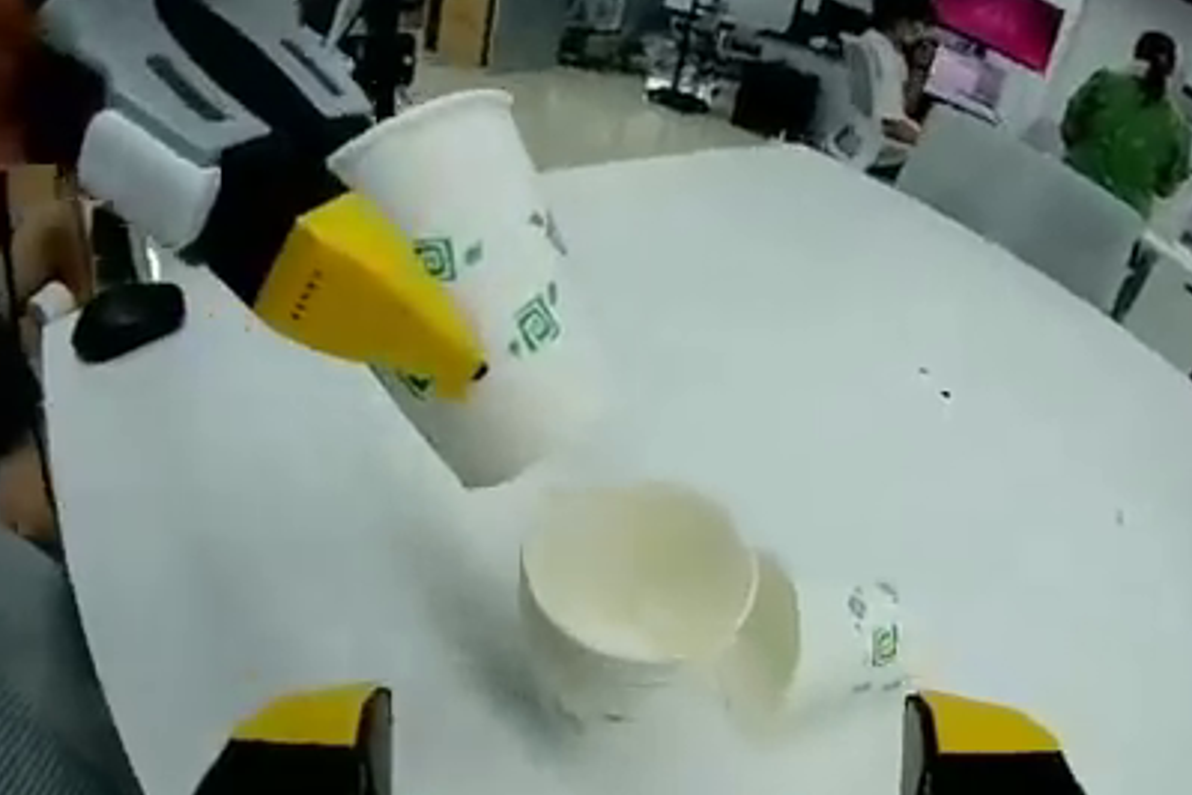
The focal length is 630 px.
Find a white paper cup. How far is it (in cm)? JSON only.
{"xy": [634, 575], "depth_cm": 19.0}
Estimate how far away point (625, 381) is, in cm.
43.5
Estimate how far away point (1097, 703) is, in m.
0.28
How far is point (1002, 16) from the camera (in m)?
2.12
